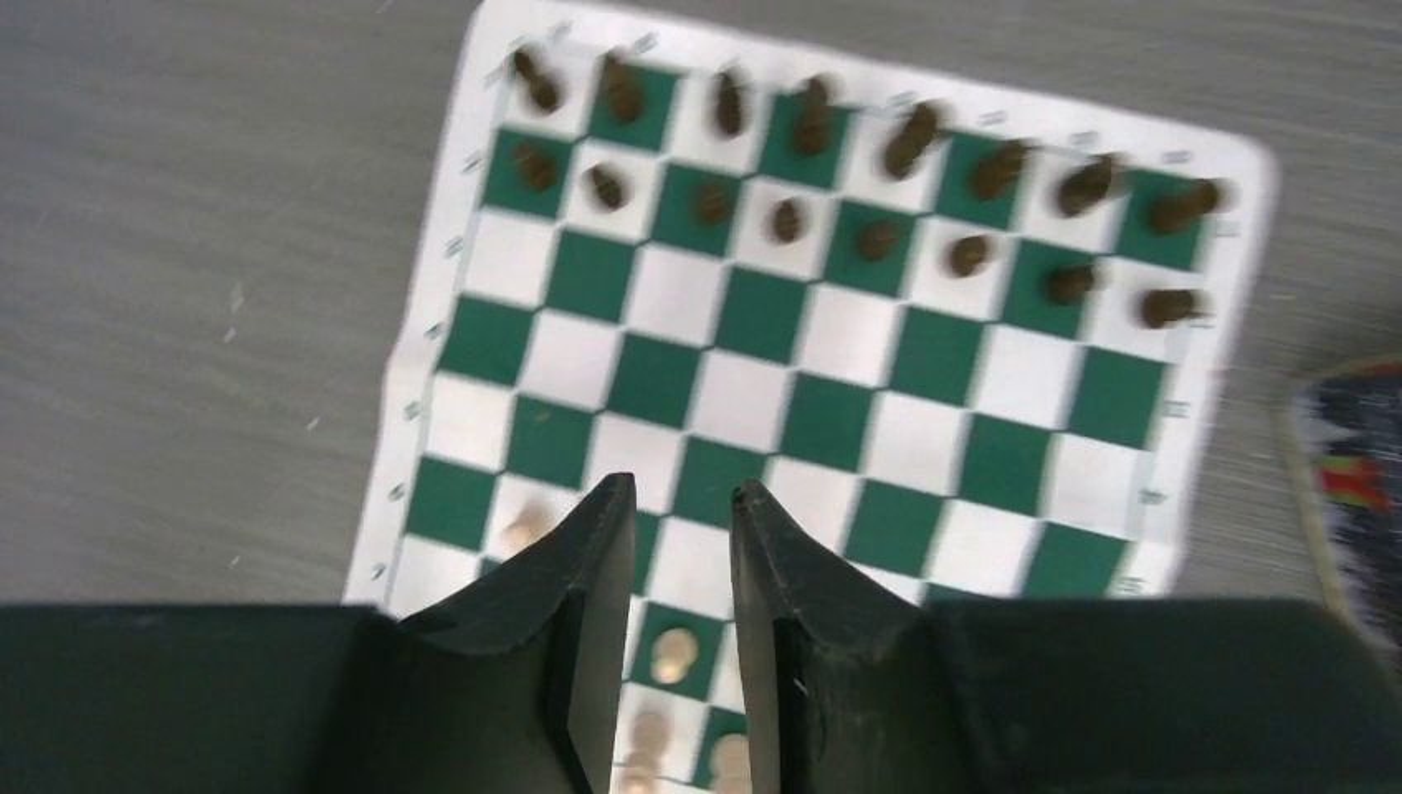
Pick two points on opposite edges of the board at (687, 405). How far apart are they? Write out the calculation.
Real span ≈ 33.7 cm
Endpoints: (397, 343), (1189, 514)
Span in pixels = √((1189 - 397)² + (514 - 343)²) = 810 px
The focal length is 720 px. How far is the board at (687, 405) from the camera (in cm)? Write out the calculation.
Distance from the camera = focal length · real span / span in pixels = 720 · 33.7 / 810 = 30.0 cm
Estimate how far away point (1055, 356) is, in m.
0.289
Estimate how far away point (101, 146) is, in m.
0.321
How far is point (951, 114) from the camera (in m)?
0.290
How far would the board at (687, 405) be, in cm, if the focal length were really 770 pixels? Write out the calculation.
Distance from the camera = focal length · real span / span in pixels = 770 · 33.7 / 810 = 32.0 cm
